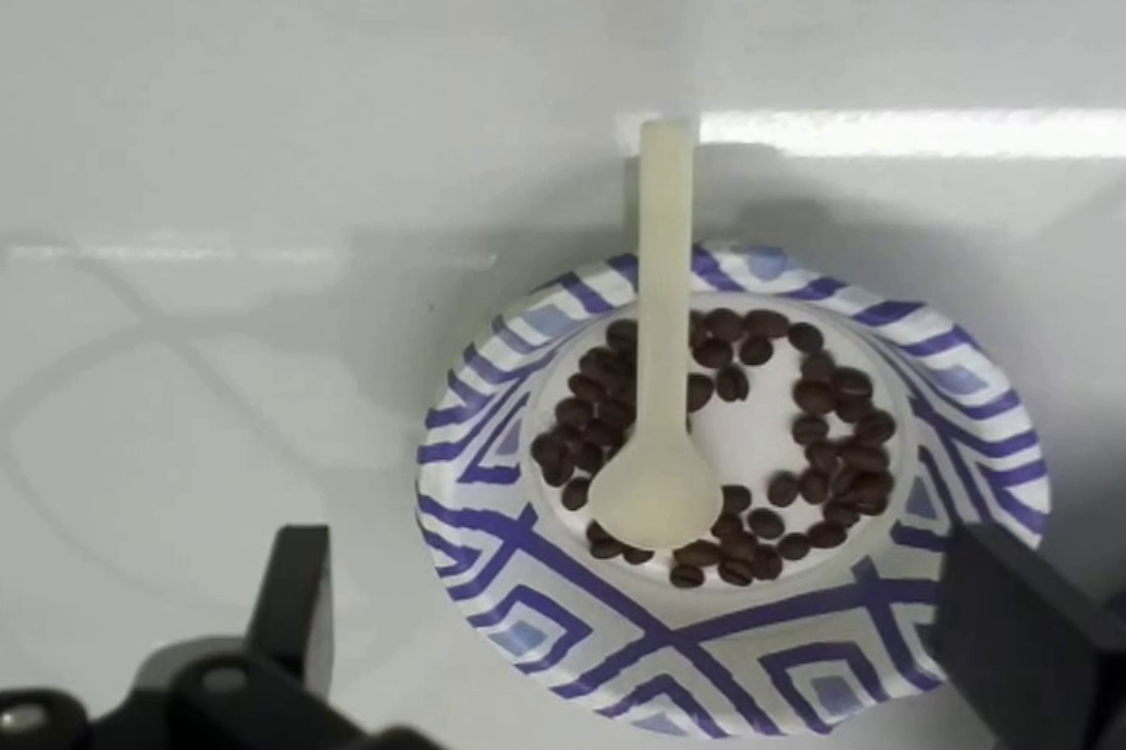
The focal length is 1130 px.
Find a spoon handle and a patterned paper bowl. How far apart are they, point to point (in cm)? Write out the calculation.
Spoon handle: pixel (665, 149), depth ≈ 23.8 cm
Patterned paper bowl: pixel (713, 659), depth ≈ 32.3 cm
Offset across the image ≈ 13.0 cm
Depth offset = 32.3 - 23.8 = 8.5 cm
Straight-line distance = √(offset across the image² + depth offset²) = √(13.0² + 8.5²) = 15.5 cm
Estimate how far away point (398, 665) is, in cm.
38.4
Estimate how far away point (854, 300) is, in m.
0.244
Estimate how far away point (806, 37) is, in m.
0.247
